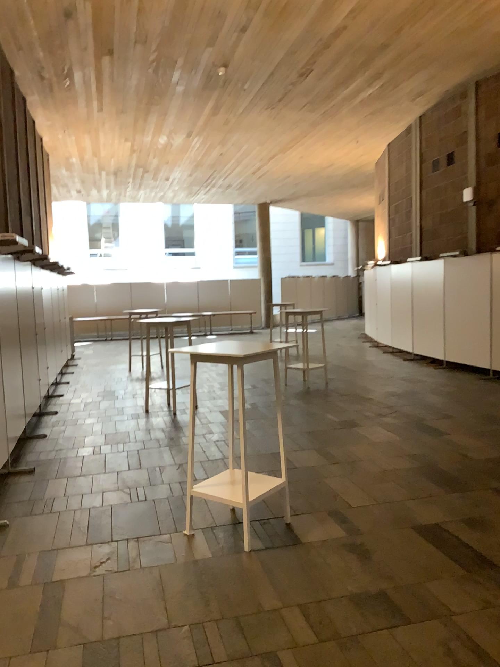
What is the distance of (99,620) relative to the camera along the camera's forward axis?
262cm

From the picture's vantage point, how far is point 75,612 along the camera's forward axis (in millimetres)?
2688

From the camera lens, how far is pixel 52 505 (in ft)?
13.1

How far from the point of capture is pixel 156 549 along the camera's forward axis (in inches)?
129

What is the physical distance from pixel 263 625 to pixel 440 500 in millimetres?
1834

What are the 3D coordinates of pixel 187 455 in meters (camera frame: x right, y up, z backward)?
(-0.39, -0.81, -3.48)

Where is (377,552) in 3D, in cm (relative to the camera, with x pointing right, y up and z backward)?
(73, -129, -316)

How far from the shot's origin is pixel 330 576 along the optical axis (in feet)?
9.63

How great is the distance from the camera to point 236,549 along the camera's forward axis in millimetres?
3240

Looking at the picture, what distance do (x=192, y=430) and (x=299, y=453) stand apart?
1.71 metres

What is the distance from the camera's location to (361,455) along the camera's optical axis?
4.80 metres

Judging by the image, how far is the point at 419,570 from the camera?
295 centimetres

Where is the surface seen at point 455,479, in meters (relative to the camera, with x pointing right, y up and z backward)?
(1.57, -1.16, -4.21)

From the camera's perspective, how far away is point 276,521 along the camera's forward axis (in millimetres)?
3609
